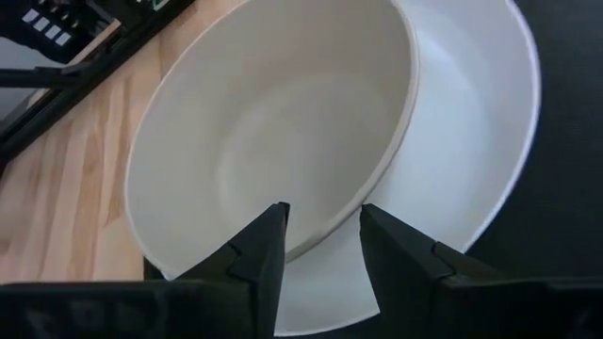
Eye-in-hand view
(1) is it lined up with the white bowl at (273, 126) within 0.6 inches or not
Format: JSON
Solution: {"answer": false}
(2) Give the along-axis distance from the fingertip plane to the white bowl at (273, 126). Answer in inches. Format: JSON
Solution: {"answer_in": 5.0}
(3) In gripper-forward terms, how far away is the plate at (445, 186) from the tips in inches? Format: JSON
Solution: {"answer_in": 1.7}
